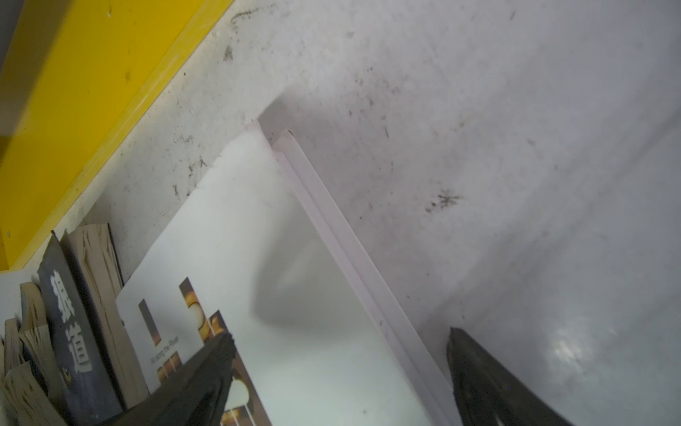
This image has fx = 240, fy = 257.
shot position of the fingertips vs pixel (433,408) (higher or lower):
higher
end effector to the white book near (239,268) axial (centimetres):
2.7
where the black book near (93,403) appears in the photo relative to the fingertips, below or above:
below
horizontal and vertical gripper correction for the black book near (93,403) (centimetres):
21.9 left, then 15.9 down
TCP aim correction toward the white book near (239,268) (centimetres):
4.4 left, then 1.3 up
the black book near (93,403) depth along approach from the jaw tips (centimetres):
5.9
